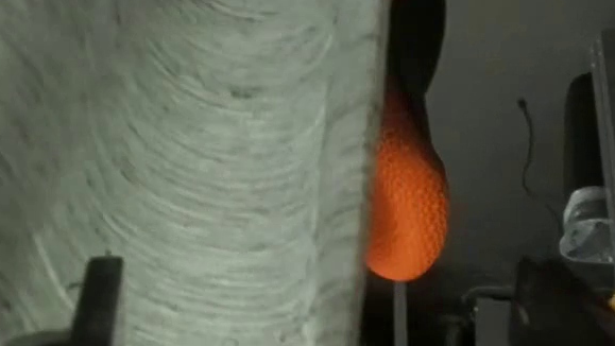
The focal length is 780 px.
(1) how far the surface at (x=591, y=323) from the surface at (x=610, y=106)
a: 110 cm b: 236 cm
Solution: b
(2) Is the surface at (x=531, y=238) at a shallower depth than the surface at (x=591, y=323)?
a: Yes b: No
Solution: b
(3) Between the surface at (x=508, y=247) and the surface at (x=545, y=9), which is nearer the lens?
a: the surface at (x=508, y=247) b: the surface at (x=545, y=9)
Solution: b
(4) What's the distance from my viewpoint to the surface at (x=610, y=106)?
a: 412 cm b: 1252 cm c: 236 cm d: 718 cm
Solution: c
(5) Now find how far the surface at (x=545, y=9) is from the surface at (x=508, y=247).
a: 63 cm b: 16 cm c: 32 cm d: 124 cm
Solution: d
